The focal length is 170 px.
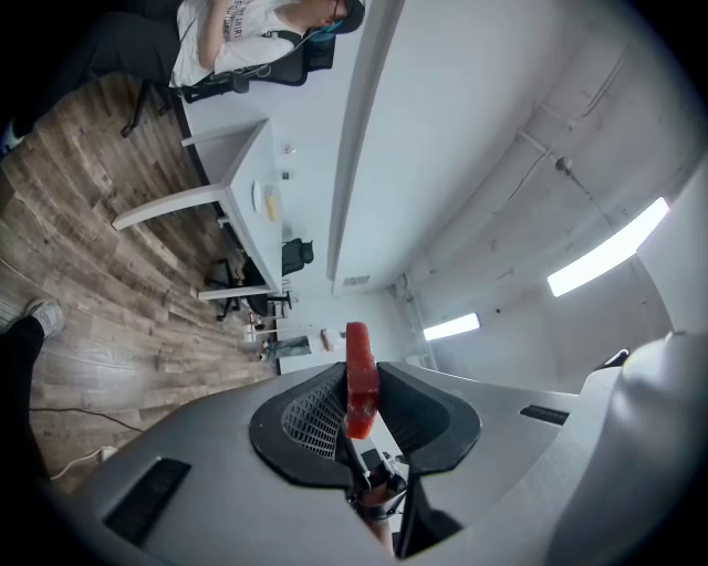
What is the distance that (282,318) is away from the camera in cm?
345.3

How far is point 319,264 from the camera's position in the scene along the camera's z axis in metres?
2.94

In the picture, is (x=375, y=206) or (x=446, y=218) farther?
(x=446, y=218)

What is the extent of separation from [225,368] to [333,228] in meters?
2.09

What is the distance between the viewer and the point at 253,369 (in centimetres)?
201.4

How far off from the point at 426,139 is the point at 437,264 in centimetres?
189.9

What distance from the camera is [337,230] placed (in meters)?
2.25

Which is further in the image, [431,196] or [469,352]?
[469,352]

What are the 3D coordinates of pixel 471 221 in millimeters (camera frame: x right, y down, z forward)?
(1469, -778, 1838)

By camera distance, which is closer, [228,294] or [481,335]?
[228,294]

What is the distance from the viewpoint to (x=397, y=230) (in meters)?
2.26

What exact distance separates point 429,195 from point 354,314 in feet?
9.64

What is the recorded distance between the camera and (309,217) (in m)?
1.91

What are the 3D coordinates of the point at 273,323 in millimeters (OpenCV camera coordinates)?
(-1791, 889, 3317)

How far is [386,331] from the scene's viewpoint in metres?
3.85

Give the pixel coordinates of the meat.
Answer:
[360, 370]

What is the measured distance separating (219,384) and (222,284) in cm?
95.6

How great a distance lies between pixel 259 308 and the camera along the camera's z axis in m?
1.52
